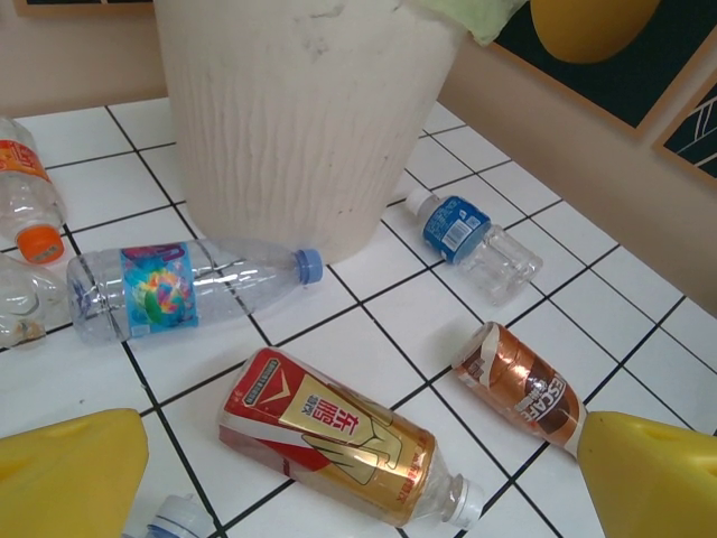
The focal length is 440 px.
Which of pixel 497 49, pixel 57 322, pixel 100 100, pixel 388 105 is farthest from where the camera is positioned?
pixel 497 49

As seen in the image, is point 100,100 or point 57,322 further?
point 100,100

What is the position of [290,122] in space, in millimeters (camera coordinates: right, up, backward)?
(-46, 104, -309)

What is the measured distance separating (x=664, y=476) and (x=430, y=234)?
41.6 cm

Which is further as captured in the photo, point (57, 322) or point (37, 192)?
point (37, 192)

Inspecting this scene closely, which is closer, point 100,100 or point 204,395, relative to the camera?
point 204,395

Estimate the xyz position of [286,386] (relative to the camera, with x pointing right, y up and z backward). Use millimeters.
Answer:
(-46, -76, -292)

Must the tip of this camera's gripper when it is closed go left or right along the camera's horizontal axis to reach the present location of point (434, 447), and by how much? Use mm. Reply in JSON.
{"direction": "right", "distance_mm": 50}

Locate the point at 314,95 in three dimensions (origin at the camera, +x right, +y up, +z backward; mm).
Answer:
(-28, 116, -292)

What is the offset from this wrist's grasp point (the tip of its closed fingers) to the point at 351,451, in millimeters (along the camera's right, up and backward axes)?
(-5, -78, -182)

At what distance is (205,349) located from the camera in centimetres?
36.7

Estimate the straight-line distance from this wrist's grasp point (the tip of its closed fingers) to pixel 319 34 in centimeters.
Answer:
24.2

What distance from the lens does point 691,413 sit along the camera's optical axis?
0.440 meters

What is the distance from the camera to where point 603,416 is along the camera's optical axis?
0.287ft

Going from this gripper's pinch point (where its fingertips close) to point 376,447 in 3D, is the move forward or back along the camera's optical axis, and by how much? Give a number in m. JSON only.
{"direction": "forward", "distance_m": 0.186}

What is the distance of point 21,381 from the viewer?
1.041ft

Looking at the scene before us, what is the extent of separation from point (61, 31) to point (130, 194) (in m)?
0.200

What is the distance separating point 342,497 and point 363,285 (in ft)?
0.695

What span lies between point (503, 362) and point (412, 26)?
253mm

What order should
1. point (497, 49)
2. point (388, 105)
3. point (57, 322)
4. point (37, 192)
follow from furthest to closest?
1. point (497, 49)
2. point (37, 192)
3. point (57, 322)
4. point (388, 105)

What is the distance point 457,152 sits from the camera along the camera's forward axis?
66.6 centimetres

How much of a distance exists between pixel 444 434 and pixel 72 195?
0.422 meters

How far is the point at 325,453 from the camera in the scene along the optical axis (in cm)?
27.5

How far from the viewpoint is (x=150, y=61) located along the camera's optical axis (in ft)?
1.830

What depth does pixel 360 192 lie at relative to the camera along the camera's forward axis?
385 millimetres

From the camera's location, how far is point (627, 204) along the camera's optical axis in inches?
25.44

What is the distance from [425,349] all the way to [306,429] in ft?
0.565
